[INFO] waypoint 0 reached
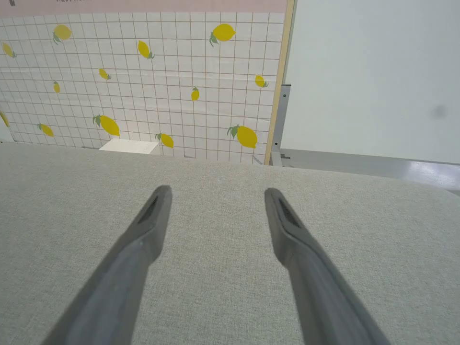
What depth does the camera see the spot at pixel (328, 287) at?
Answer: Around 0.065 m
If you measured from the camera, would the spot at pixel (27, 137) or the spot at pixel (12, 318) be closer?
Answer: The spot at pixel (12, 318)
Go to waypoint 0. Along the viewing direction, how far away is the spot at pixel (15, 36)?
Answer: Around 0.811 m
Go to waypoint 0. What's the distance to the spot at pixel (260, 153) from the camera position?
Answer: Around 0.971 m
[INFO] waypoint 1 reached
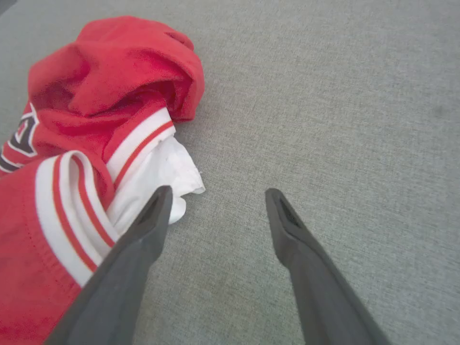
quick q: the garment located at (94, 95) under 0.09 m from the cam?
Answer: No
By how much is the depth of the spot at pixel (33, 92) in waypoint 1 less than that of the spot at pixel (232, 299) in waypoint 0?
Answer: 0.094 m
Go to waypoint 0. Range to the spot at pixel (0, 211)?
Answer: Around 0.293 m
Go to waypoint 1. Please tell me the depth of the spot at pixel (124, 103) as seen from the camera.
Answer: Around 0.143 m
